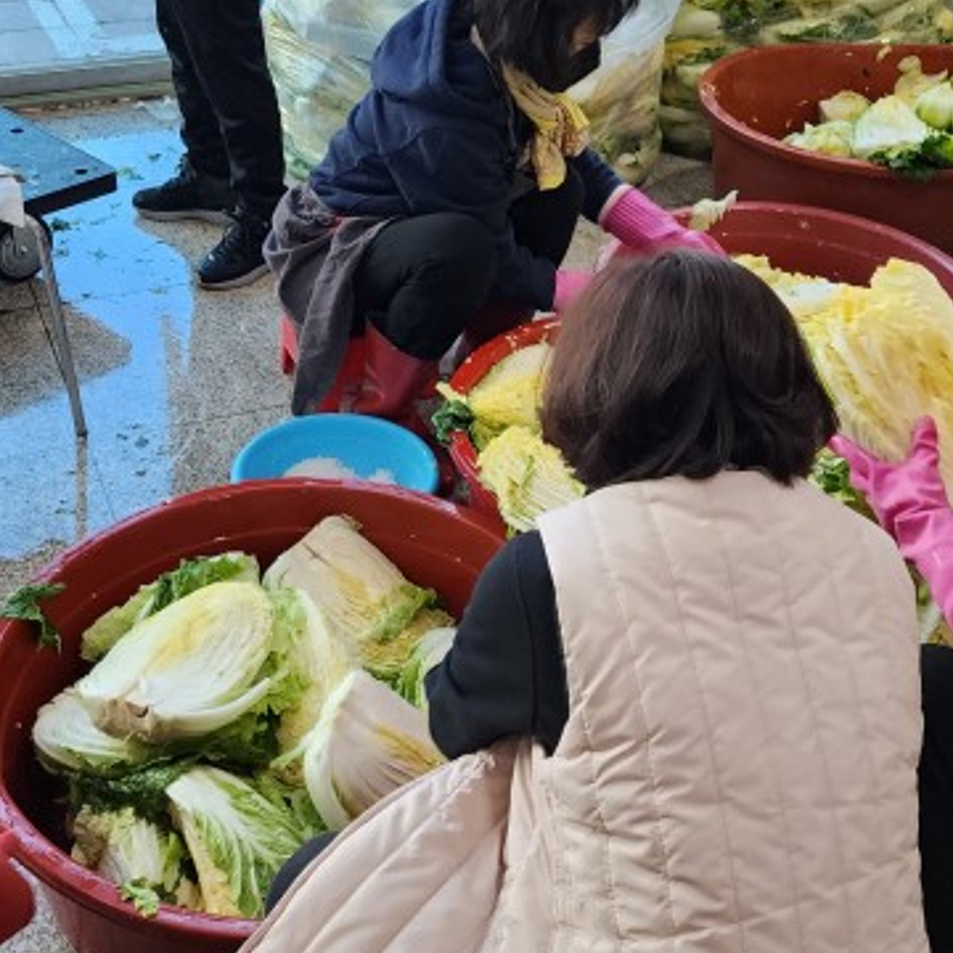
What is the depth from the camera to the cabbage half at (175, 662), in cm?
182.4
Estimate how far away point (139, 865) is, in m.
1.71
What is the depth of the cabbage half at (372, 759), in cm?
168.3
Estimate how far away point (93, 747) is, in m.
1.80
